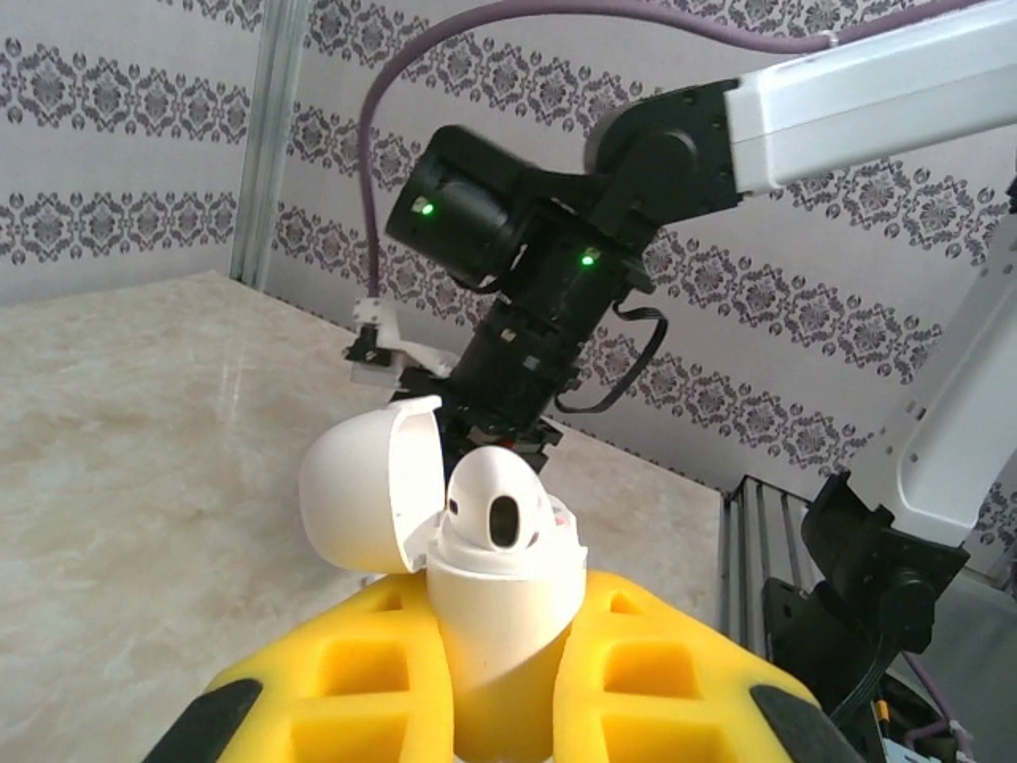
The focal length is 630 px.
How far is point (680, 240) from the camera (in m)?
0.696
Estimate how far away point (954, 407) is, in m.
0.351
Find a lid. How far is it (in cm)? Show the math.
Location: (372, 472)
Edges: (368, 413), (375, 572)
Span in pixels = sqrt((375 - 368)**2 + (572 - 413)**2) = 159 px
True span ~ 2.1 cm
Distance from the camera = focal length * true span / span in pixels = 630 * 2.1 / 159 = 8.3 cm
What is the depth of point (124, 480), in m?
0.432
